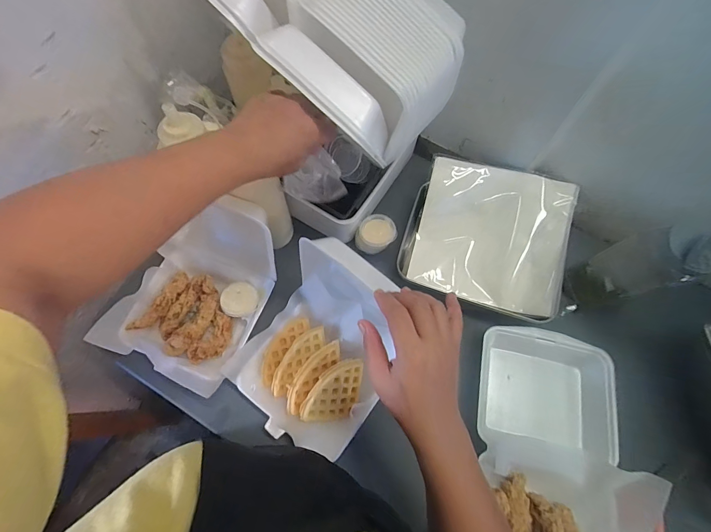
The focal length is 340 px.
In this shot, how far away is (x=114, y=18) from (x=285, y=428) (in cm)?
63.2

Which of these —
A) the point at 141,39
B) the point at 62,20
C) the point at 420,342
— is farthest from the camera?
the point at 141,39

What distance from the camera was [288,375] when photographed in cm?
48.1

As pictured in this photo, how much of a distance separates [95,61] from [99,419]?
91.9 cm

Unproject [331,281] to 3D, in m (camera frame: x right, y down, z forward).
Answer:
(-0.036, 0.024, 0.505)

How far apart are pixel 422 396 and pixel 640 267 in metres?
0.380

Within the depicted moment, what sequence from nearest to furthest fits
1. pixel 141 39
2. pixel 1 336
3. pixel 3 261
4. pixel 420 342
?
pixel 1 336, pixel 3 261, pixel 420 342, pixel 141 39

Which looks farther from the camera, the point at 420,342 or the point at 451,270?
the point at 451,270

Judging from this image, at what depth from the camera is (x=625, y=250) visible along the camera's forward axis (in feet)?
1.587

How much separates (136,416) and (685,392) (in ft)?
4.228

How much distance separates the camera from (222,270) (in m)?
0.565

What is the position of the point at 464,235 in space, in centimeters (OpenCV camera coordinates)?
(18.4, -5.2, 56.9)

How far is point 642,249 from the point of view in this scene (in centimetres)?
46.5

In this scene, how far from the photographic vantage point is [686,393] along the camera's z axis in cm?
49.8

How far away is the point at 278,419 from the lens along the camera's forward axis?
475mm

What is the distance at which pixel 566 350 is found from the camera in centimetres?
52.6

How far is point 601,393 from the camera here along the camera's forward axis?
48.8cm

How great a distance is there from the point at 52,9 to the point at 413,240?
1.901ft

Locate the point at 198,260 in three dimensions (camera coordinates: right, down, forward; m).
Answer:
(-0.258, -0.009, 0.555)

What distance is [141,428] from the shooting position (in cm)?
101.9

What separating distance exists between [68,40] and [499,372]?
77.1cm

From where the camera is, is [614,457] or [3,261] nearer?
[3,261]

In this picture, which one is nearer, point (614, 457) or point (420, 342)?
point (420, 342)
